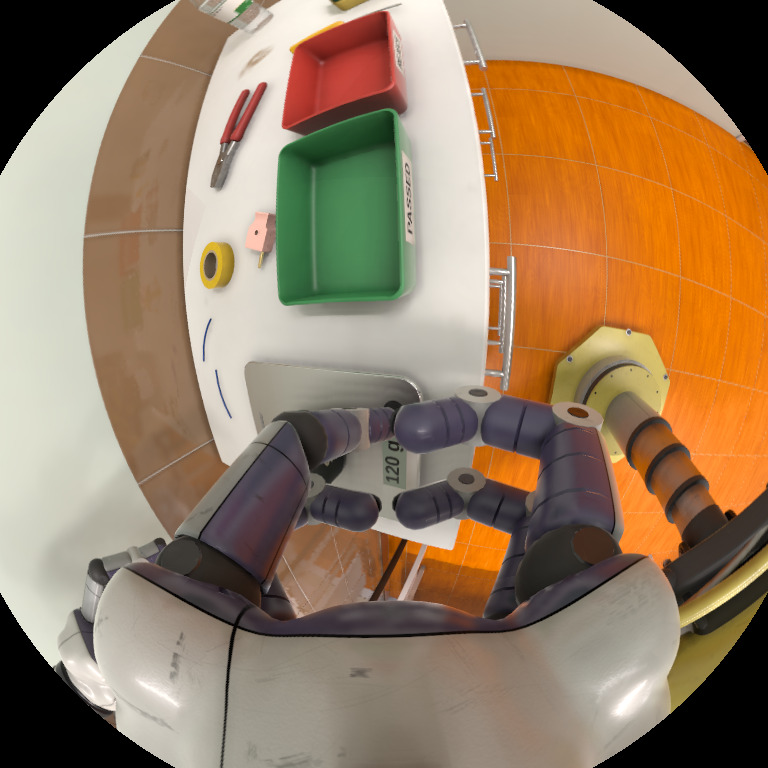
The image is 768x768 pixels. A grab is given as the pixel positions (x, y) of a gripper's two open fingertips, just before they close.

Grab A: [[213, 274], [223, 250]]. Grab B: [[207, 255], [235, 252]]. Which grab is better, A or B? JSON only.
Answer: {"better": "B", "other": "too_narrow"}

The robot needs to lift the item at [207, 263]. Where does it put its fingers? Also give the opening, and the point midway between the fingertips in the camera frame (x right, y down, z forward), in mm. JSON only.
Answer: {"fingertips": [[219, 295], [222, 235]], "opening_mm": 82, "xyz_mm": [-214, -155, 273]}

